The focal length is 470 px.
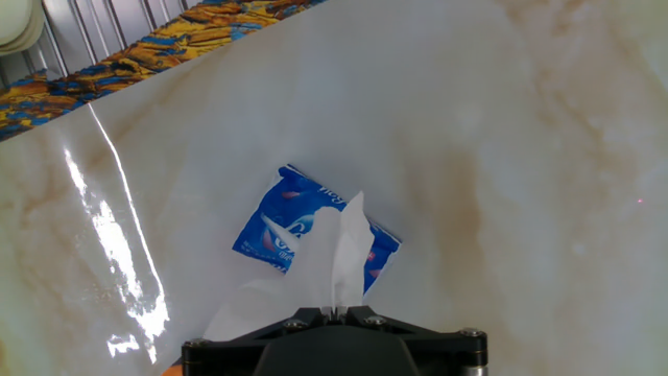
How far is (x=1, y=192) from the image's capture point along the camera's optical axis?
568mm

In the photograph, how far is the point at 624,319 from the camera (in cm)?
44.2

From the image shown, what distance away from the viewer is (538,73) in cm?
41.7

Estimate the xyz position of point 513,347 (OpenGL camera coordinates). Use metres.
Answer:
(0.174, -0.151, -0.470)

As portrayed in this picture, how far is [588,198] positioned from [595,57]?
0.123 meters

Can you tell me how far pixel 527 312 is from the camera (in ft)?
1.511

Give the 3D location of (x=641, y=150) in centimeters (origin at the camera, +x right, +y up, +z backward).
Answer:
(26.4, 3.8, -41.1)

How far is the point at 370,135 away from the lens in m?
0.459

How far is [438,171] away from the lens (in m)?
0.452

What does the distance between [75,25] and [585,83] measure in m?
0.510

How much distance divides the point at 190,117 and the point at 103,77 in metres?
0.107

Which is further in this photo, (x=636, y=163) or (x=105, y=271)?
(x=105, y=271)

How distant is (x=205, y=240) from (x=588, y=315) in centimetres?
39.6

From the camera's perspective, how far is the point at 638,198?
419mm

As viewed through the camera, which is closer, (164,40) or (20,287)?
(164,40)

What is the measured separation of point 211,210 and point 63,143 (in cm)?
19.0

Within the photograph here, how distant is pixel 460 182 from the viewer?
1.474 ft

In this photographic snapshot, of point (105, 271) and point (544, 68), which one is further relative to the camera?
point (105, 271)

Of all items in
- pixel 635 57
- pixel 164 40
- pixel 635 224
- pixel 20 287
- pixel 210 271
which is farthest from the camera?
pixel 20 287

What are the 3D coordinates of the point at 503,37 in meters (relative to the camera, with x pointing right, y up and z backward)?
(0.146, 0.139, -0.417)

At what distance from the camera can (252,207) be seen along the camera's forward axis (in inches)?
19.70

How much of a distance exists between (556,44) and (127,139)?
0.437 meters

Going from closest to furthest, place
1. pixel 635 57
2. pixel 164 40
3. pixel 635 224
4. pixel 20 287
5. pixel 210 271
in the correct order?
pixel 635 57, pixel 635 224, pixel 164 40, pixel 210 271, pixel 20 287
